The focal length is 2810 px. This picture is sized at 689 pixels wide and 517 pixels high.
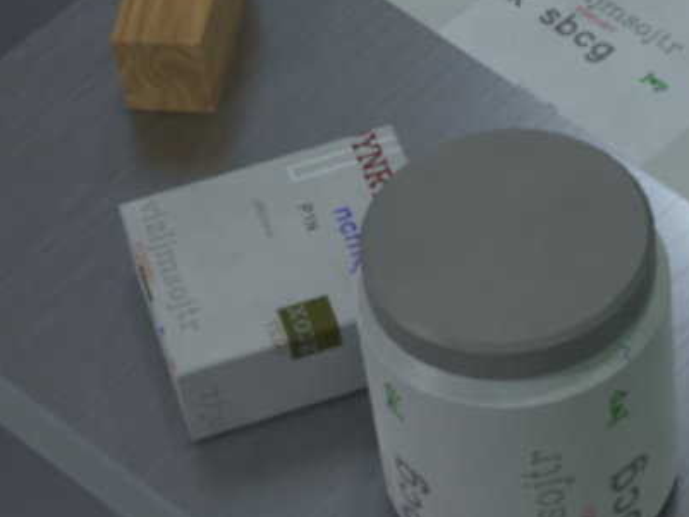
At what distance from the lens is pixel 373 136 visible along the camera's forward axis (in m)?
0.857

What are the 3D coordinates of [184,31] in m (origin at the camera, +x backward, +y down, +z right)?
(-0.897, -0.072, -0.051)

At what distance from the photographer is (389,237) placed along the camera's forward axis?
0.736 m

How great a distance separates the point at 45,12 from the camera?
1.892m

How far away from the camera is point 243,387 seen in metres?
0.818

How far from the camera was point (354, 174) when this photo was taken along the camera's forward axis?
848 millimetres

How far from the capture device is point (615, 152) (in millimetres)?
884

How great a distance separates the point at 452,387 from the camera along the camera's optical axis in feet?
2.373

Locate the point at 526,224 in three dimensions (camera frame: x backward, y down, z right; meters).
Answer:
(-0.733, -0.009, 0.047)

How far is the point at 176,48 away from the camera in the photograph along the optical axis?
0.896 m

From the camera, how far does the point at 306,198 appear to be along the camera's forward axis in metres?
0.844
